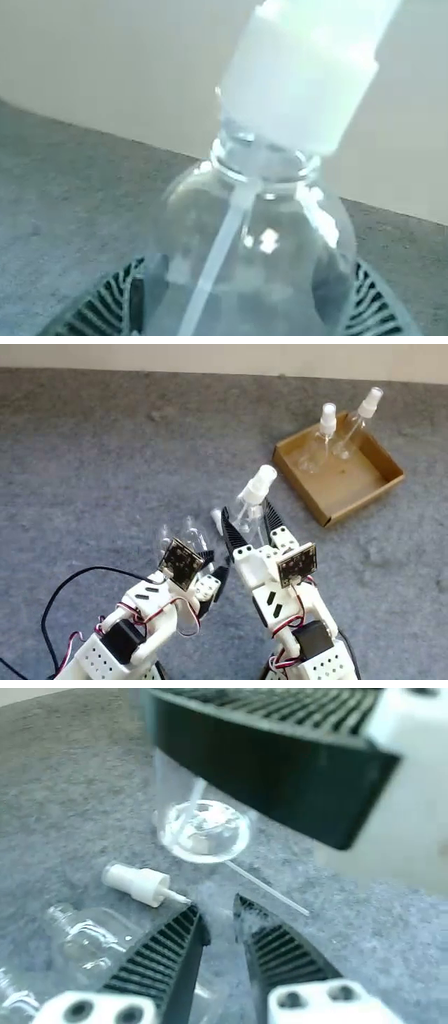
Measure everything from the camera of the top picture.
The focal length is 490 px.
Operator: I'd like the distance from the camera to point (431, 307). Answer in a sentence.
Robot: Its depth is about 0.344m.
Operator: I'd like the distance from the camera to the held bottle at (241, 275). Tell me briefly.
Robot: Looks like 0.087m.
Operator: Determine whether point (232, 243) is positioned farther from the camera than point (53, 258).
Robot: no
Operator: How far away does point (344, 157) sit from the point where this was shot? Tell me briefly.
Robot: Estimated at 0.477m.
Operator: Depth reading at point (88, 109)? Tell me briefly.
Robot: Roughly 0.630m from the viewpoint.
Operator: What's the distance to point (108, 320) from the camera position? Answer in a sentence.
Robot: The depth is 0.093m.
Operator: Can you tell how far point (102, 41) is from the camera? Tell me briefly.
Robot: Roughly 0.582m from the viewpoint.
Operator: what is distance between the held bottle at (241, 275) and point (108, 320)
Tell me briefly.
Robot: 0.027m or so.
